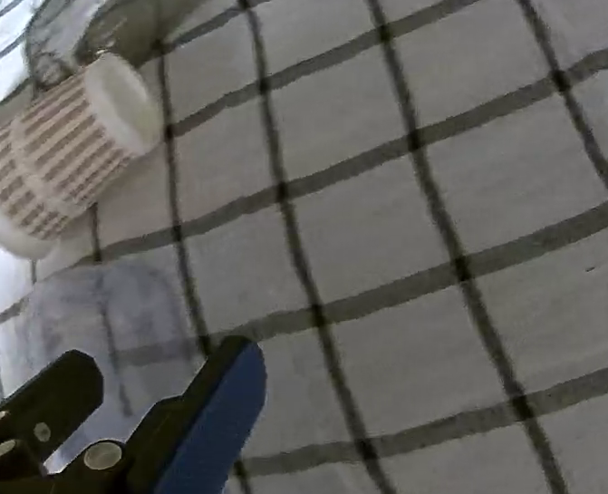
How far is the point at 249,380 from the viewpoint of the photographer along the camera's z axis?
0.11 m

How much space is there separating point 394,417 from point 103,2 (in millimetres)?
232

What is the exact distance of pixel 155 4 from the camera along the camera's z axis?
0.28 metres

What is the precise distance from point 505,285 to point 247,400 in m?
0.11

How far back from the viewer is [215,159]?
0.816 feet

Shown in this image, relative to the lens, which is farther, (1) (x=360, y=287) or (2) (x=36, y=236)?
(2) (x=36, y=236)

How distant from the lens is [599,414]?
0.16 meters

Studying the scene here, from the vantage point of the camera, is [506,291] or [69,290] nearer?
[506,291]

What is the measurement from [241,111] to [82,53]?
9.3cm

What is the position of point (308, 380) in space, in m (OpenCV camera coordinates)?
(0.000, 0.050, 0.208)

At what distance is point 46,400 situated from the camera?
0.14m

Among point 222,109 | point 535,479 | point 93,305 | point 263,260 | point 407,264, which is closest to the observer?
point 535,479

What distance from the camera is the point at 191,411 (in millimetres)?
93

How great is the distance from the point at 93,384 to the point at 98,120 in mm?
123

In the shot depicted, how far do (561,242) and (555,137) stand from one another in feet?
0.12

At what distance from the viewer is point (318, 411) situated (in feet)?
0.67

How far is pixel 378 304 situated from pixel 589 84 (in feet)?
0.36

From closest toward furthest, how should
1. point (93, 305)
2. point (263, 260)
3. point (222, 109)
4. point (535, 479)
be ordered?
point (535, 479) → point (263, 260) → point (222, 109) → point (93, 305)

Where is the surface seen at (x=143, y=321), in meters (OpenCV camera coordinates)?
(-0.076, 0.035, 0.254)

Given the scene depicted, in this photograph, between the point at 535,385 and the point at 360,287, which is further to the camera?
the point at 360,287

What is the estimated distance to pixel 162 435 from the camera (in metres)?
0.09

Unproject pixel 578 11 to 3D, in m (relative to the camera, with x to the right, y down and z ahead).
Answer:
(0.101, -0.090, 0.179)

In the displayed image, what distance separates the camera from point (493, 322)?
0.586 feet
